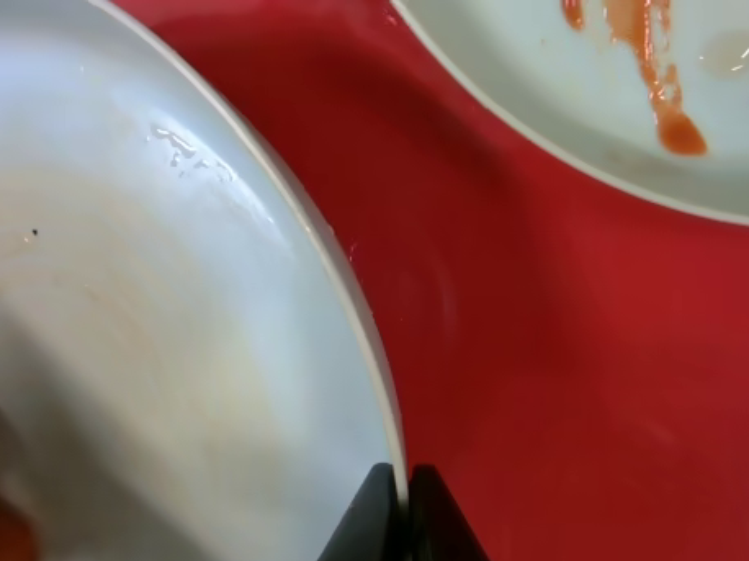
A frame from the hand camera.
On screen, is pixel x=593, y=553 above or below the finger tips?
below
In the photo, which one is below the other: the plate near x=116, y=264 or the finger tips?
the finger tips
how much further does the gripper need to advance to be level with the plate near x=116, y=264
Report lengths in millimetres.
32 millimetres
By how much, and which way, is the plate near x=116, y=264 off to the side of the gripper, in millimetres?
left 61 millimetres
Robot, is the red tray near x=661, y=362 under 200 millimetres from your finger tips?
yes
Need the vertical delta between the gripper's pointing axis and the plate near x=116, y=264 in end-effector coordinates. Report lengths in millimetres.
up 30 millimetres
